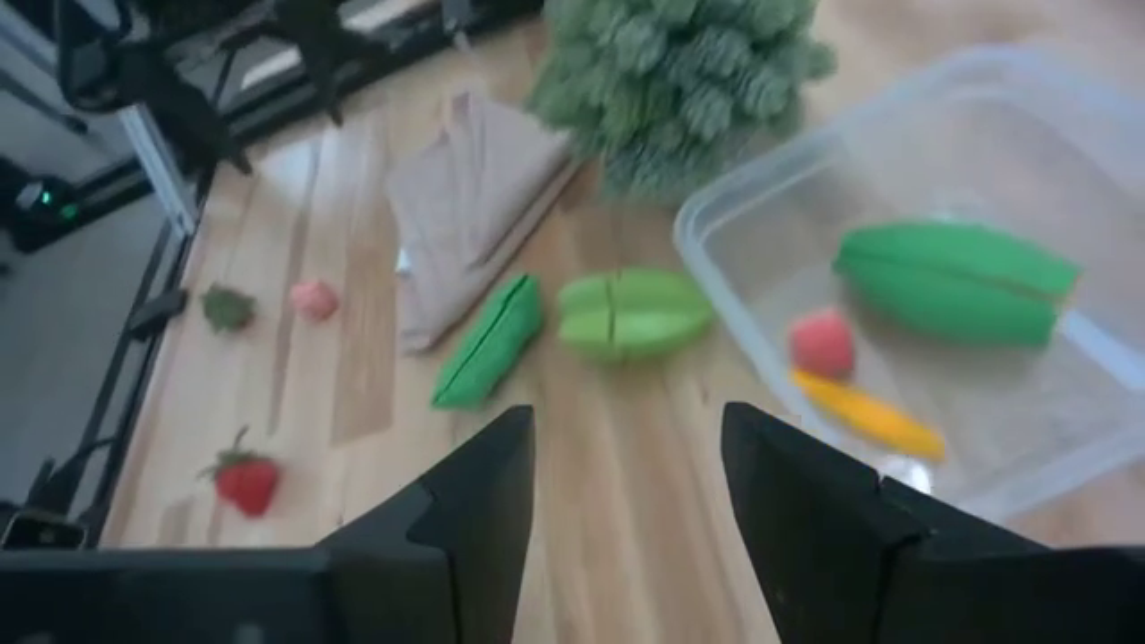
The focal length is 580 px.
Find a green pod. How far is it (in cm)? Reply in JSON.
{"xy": [956, 283], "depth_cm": 22.7}
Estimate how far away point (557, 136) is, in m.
0.404
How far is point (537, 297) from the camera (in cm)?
34.0
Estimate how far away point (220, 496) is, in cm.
37.2
